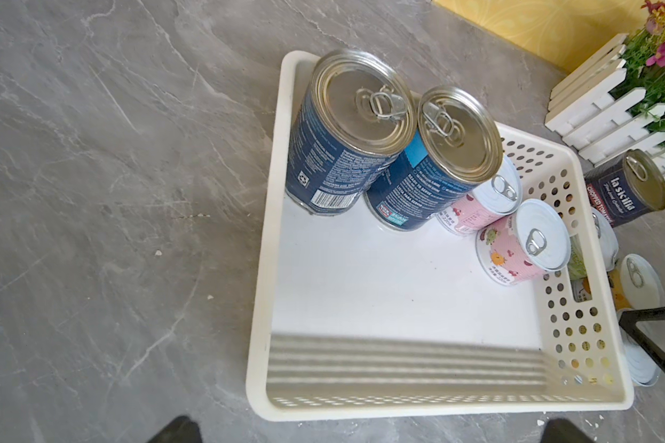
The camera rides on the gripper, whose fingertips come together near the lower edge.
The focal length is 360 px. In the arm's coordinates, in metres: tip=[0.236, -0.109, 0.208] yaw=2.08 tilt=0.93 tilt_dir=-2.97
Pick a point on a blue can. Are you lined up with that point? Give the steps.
Blue can: at (453, 155)
Where the gripper would land if lowered vertically: (274, 414)
Gap right in the picture ~ 0.121 m
Gap up in the picture ~ 0.176 m
Picture right, in the arm's axes = (cos(yaw), sin(yaw)) = (cos(2.08), sin(2.08)) = (-0.487, 0.873)
Picture up, in the arm's axes = (-sin(yaw), cos(yaw)) = (-0.873, -0.487)
Move = gap right * picture right + gap up * picture up = 0.121 * (-0.487, 0.873) + 0.176 * (-0.873, -0.487) = (-0.213, 0.020) m
Target = tip + move = (0.236, -0.109) + (-0.213, 0.020) = (0.023, -0.089) m
Length of the move = sqrt((-0.213)**2 + 0.020**2) = 0.214 m
Lined up (within 0.02 m)? 0.214 >= 0.02, so no
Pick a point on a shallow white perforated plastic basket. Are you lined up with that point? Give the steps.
Shallow white perforated plastic basket: at (388, 330)
Where the gripper would land if lowered vertically: (274, 414)
Gap right in the picture ~ 0.116 m
Gap up in the picture ~ 0.061 m
Picture right, in the arm's axes = (cos(yaw), sin(yaw)) = (cos(2.08), sin(2.08)) = (-0.487, 0.873)
Picture up, in the arm's axes = (-sin(yaw), cos(yaw)) = (-0.873, -0.487)
Move = gap right * picture right + gap up * picture up = 0.116 * (-0.487, 0.873) + 0.061 * (-0.873, -0.487) = (-0.110, 0.072) m
Target = tip + move = (0.236, -0.109) + (-0.110, 0.072) = (0.126, -0.037) m
Length of the move = sqrt((-0.110)**2 + 0.072**2) = 0.131 m
Lined up (within 0.02 m)? 0.131 >= 0.02, so no
